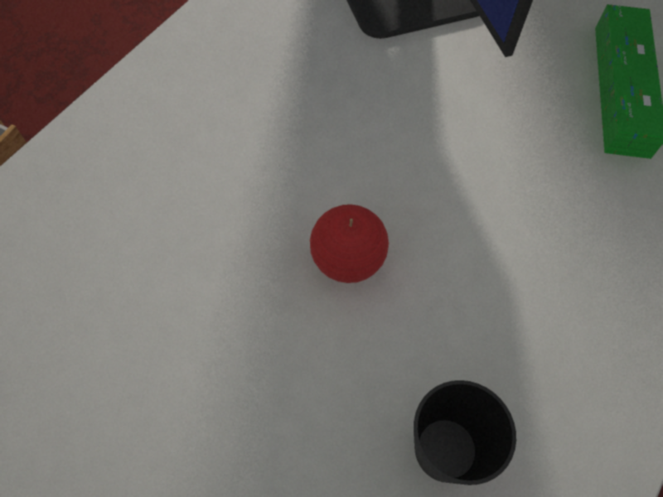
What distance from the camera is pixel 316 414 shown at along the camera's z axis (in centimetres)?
54.6

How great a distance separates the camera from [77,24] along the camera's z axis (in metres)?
1.81

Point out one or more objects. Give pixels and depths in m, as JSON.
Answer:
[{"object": "cup", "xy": [463, 433], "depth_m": 0.536}]

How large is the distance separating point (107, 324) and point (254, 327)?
13.7 centimetres

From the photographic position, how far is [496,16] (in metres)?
0.60

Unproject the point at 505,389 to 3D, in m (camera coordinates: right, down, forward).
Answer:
(0.155, 0.126, 0.559)

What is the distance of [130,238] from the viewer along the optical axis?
623 mm

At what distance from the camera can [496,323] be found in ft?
1.93

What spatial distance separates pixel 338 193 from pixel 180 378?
0.24 m

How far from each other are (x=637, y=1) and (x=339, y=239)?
1.791ft

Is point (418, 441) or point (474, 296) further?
point (474, 296)

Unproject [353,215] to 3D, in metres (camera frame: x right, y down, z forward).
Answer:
(0.020, -0.029, 0.562)

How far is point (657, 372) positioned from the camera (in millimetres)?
569

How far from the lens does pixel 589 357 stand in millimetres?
574

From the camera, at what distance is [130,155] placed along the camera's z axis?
2.198 feet

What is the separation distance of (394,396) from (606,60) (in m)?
0.46

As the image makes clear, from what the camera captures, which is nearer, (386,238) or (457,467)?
(457,467)

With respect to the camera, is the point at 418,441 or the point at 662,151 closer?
the point at 418,441
